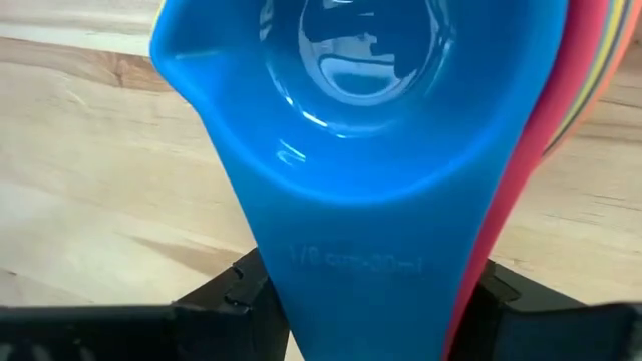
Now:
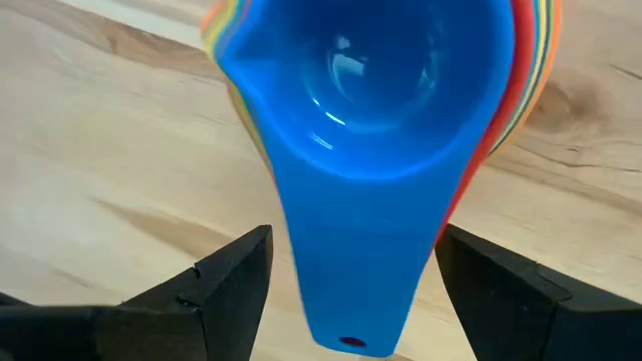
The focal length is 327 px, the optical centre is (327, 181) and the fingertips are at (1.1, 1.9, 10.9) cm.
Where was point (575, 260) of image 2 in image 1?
out of view
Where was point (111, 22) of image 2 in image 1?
[111, 54]
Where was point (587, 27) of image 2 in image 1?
out of view
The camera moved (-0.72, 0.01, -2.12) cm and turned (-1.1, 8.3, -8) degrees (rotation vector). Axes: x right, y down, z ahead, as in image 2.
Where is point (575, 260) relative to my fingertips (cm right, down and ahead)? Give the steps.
In image 1: out of view, so can't triangulate
Depth ~ 15.0 cm
Right of the camera = (x - centre x) * depth / focal length = (575 - 327) * 15.0 / 327 = 11.4 cm
Down from the camera = (y - centre y) * depth / focal length = (260 - 181) * 15.0 / 327 = 3.6 cm
From the fingertips = (right, down, depth) - fingertips = (11.4, 3.6, 15.0) - (1.1, 1.9, 10.9) = (10.3, 1.7, 4.1) cm
Between the fingers? no
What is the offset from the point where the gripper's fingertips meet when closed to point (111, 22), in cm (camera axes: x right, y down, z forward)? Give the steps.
In image 1: (111, 54)
Lens distortion: small
Corrected for the turn = (111, 54) rotated by (1.1, -8.3, 8) degrees = (57, -4)
Parallax in x = 57 - 111 = -54 px
Pixels from centre = 57 - 327 = -270 px
Depth = (focal length * move right - pixels from centre * move ahead) / parallax = (327 * (-0.72) - (-270) * (-2.12)) / (-54) = (-235.44 - 572.4) / (-54) = -807.84 / (-54) = 15.0 cm
Right of the camera ~ -10.1 cm
Down from the camera ~ -7.4 cm
From the fingertips = (right, down, depth) - fingertips = (-10.1, -7.4, 15.0) - (1.1, 1.9, 10.9) = (-11.2, -9.3, 4.1) cm
Between the fingers? no
